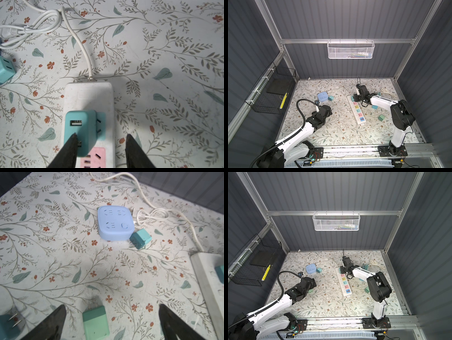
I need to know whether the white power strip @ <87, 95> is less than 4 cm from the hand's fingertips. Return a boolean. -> false
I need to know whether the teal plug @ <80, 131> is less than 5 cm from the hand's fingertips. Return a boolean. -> true
